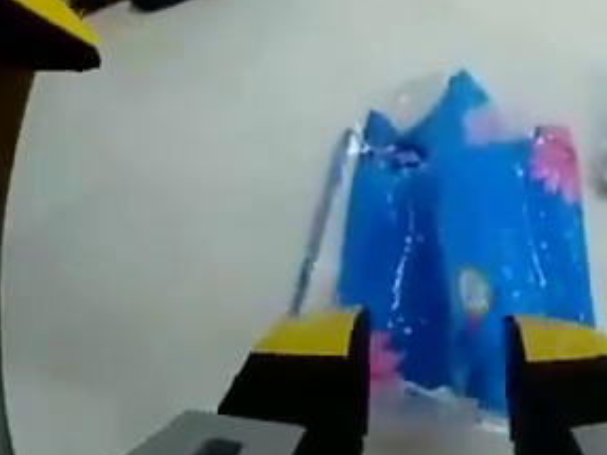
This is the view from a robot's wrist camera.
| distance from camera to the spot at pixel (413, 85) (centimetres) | 22.6 |
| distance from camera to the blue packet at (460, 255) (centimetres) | 13.4 |
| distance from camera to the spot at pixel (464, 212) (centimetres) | 14.2 |
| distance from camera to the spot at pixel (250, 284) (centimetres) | 18.0 |
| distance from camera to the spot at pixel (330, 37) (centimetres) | 26.6 |
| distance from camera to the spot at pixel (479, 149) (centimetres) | 15.7 |
